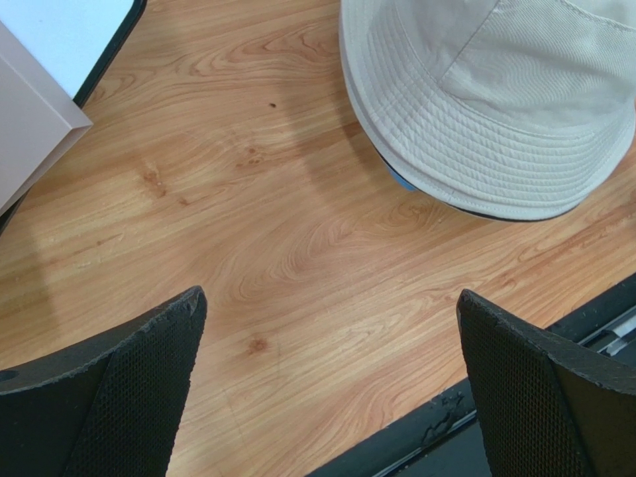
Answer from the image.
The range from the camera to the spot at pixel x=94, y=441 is 81 mm.
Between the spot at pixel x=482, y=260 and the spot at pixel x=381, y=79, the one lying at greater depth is the spot at pixel x=482, y=260.
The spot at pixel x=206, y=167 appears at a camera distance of 396 mm.
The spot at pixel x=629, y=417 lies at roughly 61 mm from the camera.
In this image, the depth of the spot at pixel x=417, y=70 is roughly 292 mm.
